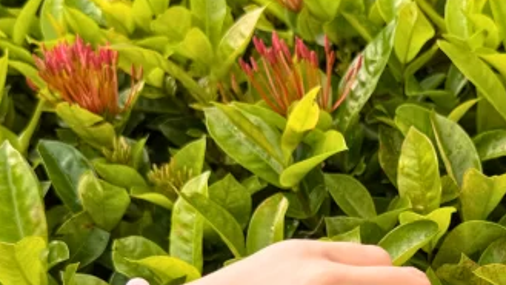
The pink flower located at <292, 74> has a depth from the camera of 58 cm.
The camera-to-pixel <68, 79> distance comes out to 59 cm.
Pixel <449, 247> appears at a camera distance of 55 cm.
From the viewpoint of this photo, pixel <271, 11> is 67 cm away.
